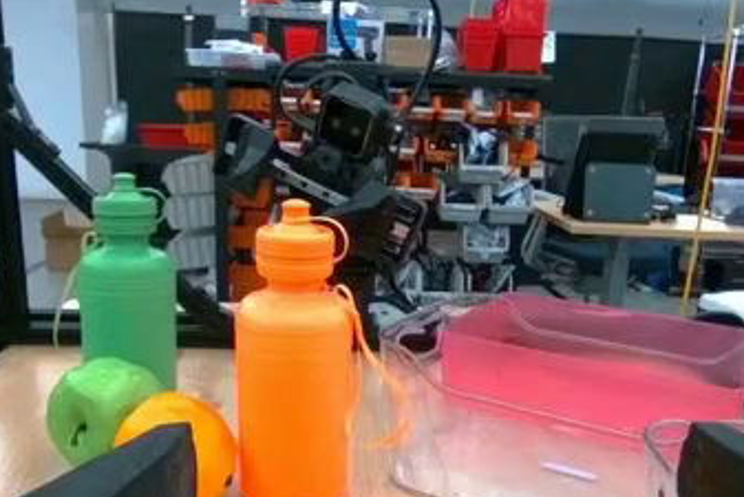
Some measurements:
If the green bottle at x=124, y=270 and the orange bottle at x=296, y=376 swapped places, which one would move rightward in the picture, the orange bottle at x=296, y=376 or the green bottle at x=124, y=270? the green bottle
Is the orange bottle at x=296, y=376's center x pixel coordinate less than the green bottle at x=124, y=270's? no
